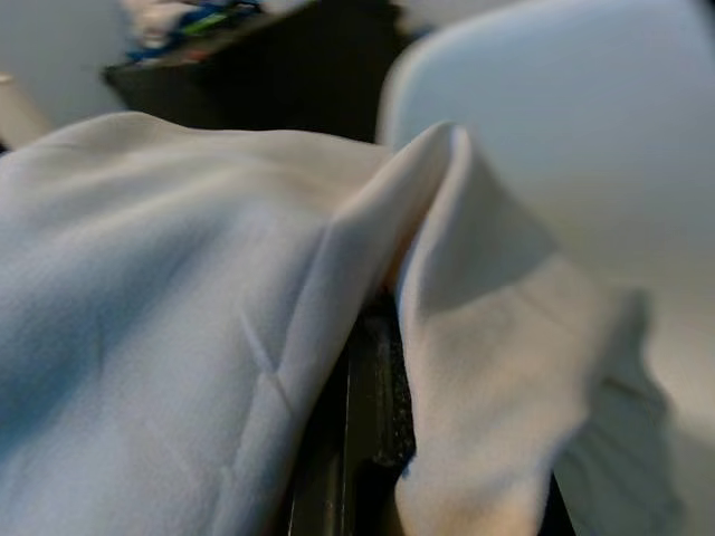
Now find how far point (x=450, y=343) is from point (x=191, y=153). [cm] Answer in a sentence.
The straight-line distance between point (x=191, y=153) and point (x=450, y=343) is 8.9 cm.
I want to know how far point (x=153, y=396) is from the camera. [cm] Answer in a sentence.
From where the picture was taken, point (x=153, y=396) is about 6.5 cm away.
Estimate the distance that separates point (x=72, y=410) and point (x=153, y=396). [cm] Answer in a sentence.
The 3D distance between point (x=72, y=410) and point (x=153, y=396) comes to 1.4 cm.
the depth at point (x=133, y=221), in cm? Answer in a sentence.
Point (x=133, y=221) appears at a camera distance of 8.2 cm.
What is the distance between the camera and point (x=450, y=343), in cm? Answer in a sentence.
The camera sees point (x=450, y=343) at a depth of 7.4 cm.
Could you check which is nearer to the camera, point (x=72, y=410) or point (x=191, y=153)? Answer in a sentence.
Between point (x=72, y=410) and point (x=191, y=153), the one closer to the camera is point (x=72, y=410).
How far does point (x=317, y=228) lie from the point of view of this shot, in cm? Answer in a sentence.
In this image, the depth of point (x=317, y=228) is roughly 7.7 cm.
What's the z-distance of point (x=127, y=376) from the camera, in cm? Answer in a sentence.
The distance between the lens and point (x=127, y=376) is 6.7 cm.
